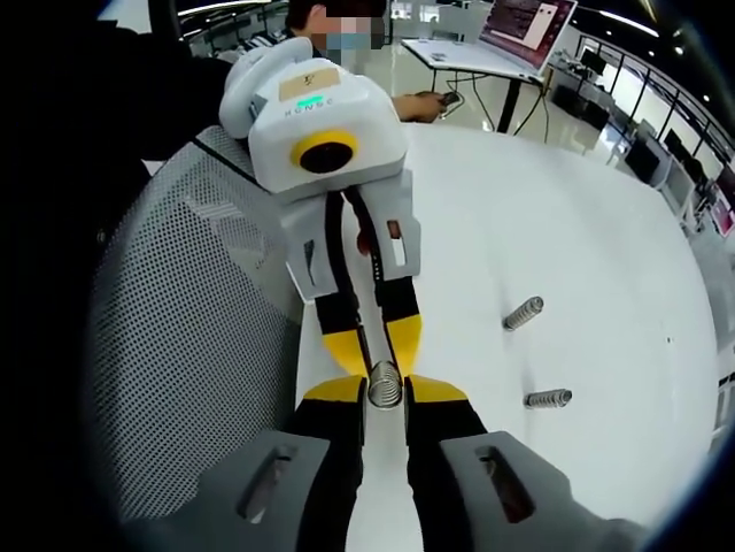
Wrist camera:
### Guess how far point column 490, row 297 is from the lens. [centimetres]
23.3 centimetres

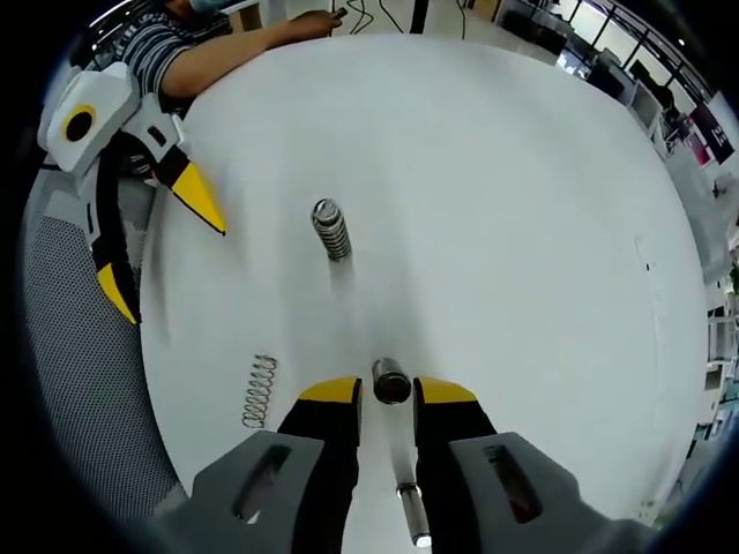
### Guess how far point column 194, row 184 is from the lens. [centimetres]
10.9 centimetres

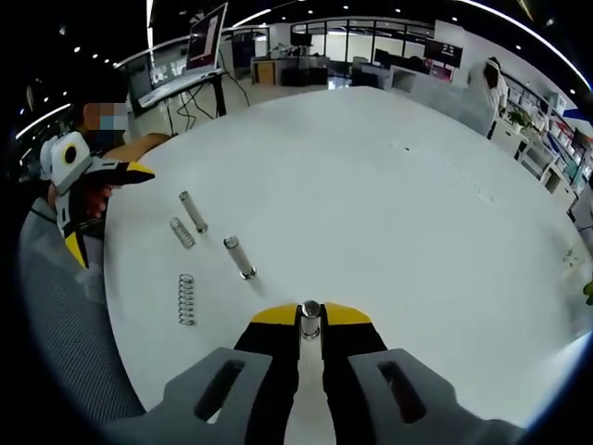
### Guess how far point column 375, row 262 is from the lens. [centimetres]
19.4 centimetres

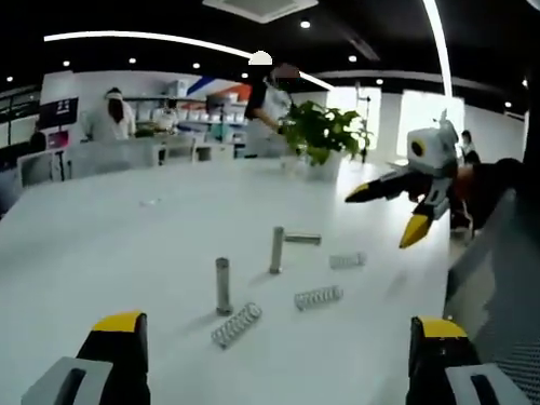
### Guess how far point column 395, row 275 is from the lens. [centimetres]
26.7 centimetres

